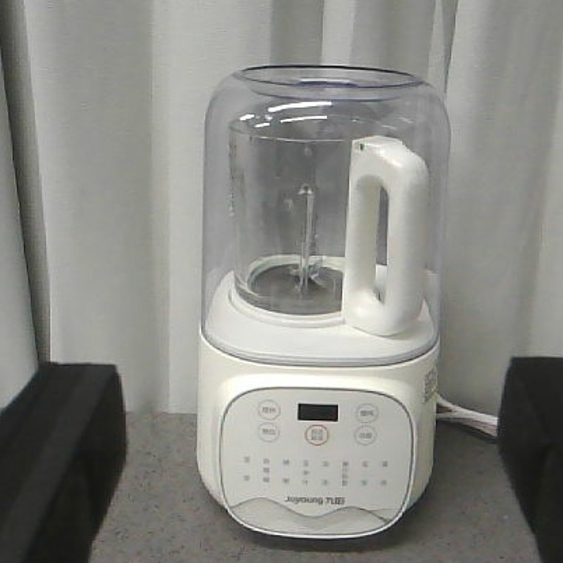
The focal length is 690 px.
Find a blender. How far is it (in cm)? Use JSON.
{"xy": [320, 330], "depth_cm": 53.8}
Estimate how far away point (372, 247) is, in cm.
54.4
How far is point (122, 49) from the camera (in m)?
0.64
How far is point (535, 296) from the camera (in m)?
0.71
